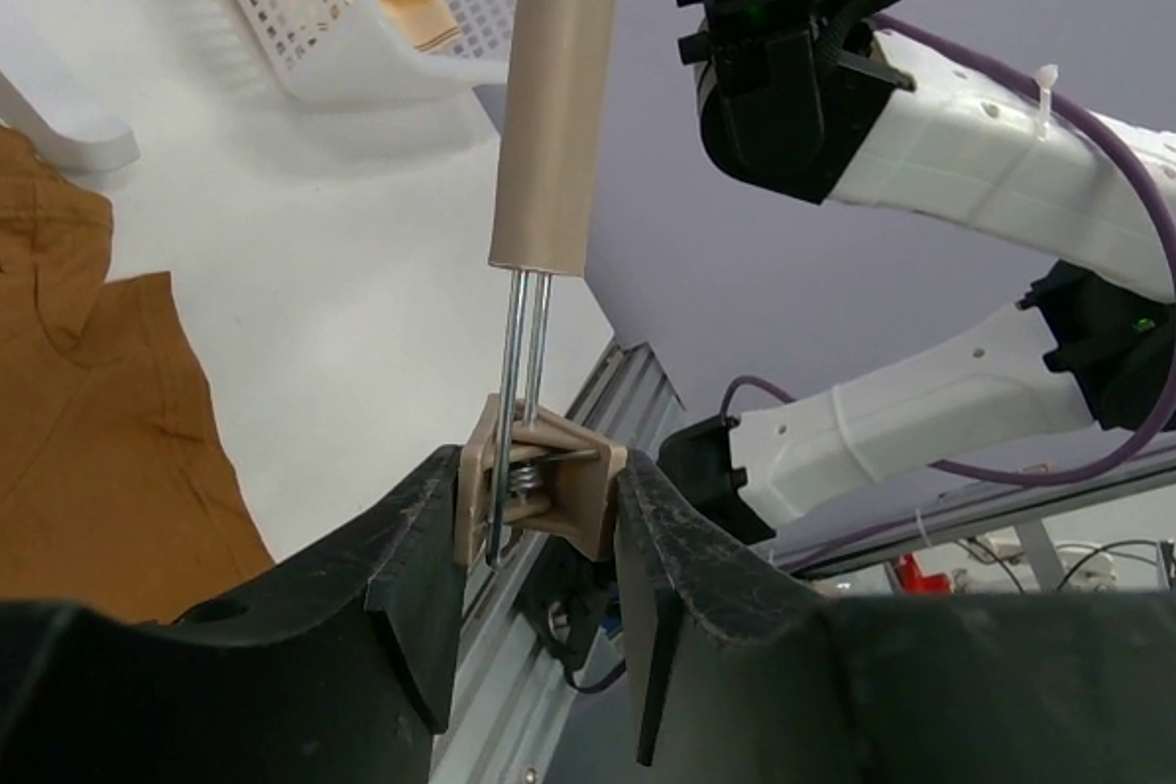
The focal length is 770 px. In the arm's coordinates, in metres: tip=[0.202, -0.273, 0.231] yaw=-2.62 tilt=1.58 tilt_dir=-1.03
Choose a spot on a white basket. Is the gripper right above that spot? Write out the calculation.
White basket: at (333, 46)
Spot straight below the gripper: (4, 685)
Gap right in the image ≈ -0.006 m (measured parallel to the ground, though from here the point appears right of the landing spot)
Gap up in the image ≈ 0.349 m
Image right, in the arm's axes = (cos(yaw), sin(yaw)) = (cos(-2.62), sin(-2.62)) = (-0.867, -0.498)
Image up, in the arm's axes = (-sin(yaw), cos(yaw)) = (0.498, -0.867)
Move = gap right · image right + gap up · image up = -0.006 · (-0.867, -0.498) + 0.349 · (0.498, -0.867) = (0.179, -0.300) m
Goal = tip + move = (0.202, -0.273) + (0.179, -0.300) = (0.381, -0.573) m
Length of the move = √(0.179² + (-0.300)²) = 0.349 m
Lined up (within 0.02 m)? 0.349 ≥ 0.02, so no
